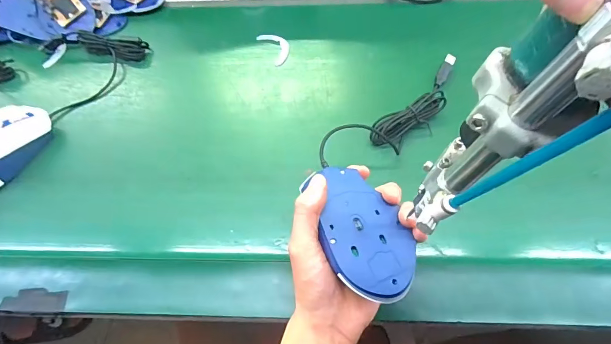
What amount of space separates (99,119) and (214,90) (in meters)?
0.154

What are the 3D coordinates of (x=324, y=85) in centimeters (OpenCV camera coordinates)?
(2.6, -11.6, 45.5)

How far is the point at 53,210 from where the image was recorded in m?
0.398

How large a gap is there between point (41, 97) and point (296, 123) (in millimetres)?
366

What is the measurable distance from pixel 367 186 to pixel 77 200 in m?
0.345

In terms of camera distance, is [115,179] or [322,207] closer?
[322,207]

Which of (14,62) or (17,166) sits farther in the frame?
(14,62)

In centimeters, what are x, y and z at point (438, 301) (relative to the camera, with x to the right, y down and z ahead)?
(12.2, 11.9, 31.2)

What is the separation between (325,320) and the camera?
26.4 centimetres

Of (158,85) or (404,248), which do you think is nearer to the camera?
(404,248)

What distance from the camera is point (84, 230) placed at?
390 millimetres

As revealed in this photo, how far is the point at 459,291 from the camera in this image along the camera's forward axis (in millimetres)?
314

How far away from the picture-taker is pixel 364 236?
269mm

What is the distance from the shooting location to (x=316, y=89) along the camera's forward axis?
0.452 meters

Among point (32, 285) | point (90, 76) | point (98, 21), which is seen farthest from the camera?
point (98, 21)

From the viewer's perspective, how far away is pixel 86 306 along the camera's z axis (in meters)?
0.328

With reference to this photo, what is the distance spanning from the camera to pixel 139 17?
55.6cm

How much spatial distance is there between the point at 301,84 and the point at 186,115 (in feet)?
0.516

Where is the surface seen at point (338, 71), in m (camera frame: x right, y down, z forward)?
(0.045, -0.138, 0.465)

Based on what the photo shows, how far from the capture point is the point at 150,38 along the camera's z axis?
52.7 centimetres

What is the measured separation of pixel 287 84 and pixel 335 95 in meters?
0.068

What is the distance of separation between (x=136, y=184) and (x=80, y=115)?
135 mm

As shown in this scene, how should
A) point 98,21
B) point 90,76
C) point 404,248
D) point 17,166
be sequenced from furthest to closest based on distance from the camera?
point 98,21
point 90,76
point 17,166
point 404,248
